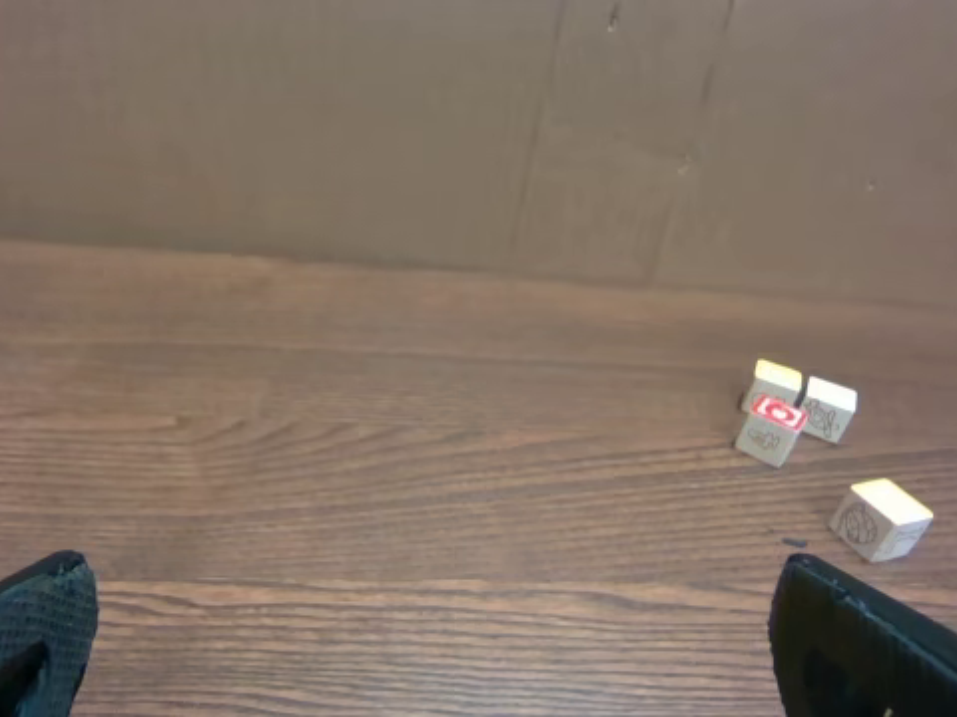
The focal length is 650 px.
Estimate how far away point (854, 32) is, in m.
0.548
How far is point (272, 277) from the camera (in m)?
0.562
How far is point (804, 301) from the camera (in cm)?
65.7
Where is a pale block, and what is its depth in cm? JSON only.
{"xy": [828, 405], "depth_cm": 43.2}
